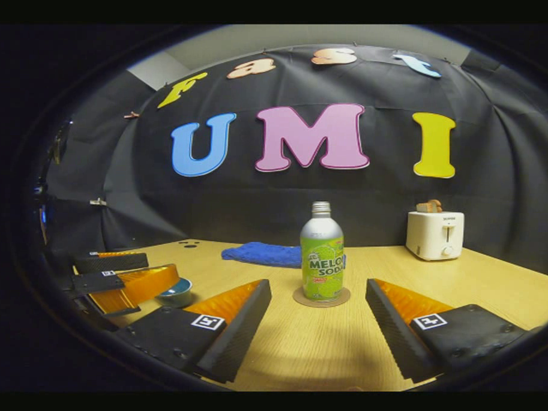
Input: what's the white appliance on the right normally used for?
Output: Toasting bread
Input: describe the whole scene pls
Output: A fisheye view over a light wooden table, with a green bottle standing on a round coaster between two gripper fingers. There's a blue cloth behind it, a white toaster off to the right and a small bowl or cup on the left. A black backdrop behind the table has big colorful letters on it.
Input: How far is the round brown coaster at (321, 303) from where the picture was taken?
Output: 0.228 m
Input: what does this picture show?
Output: A gripper's view of a wooden tabletop with a soda bottle, a blue cloth and a white toaster in front of a black backdrop with colorful letters.
